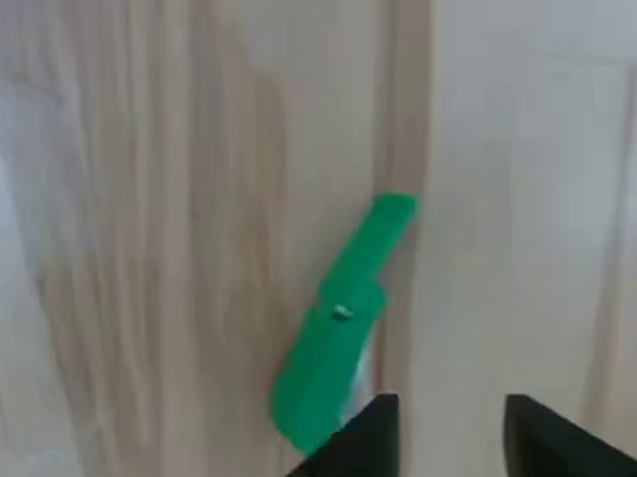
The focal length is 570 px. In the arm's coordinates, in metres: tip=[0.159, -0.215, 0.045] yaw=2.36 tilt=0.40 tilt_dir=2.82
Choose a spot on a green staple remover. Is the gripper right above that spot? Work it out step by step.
Green staple remover: at (317, 375)
Where the gripper would land: (368, 352)
Gap right in the image ≈ -0.018 m
Gap up in the image ≈ -0.002 m
Image right, in the arm's axes = (cos(yaw), sin(yaw)) = (cos(2.36), sin(2.36)) = (-0.710, 0.704)
Image up, in the arm's axes = (-sin(yaw), cos(yaw)) = (-0.704, -0.710)
Move = gap right × image right + gap up × image up = -0.018 × (-0.710, 0.704) + (-0.002) × (-0.704, -0.710) = (0.014, -0.011) m
Goal = tip + move = (0.159, -0.215) + (0.014, -0.011) = (0.173, -0.226) m
Distance to move = √(0.014² + (-0.011)²) = 0.018 m
Lined up (within 0.02 m)? 0.018 < 0.02, so yes
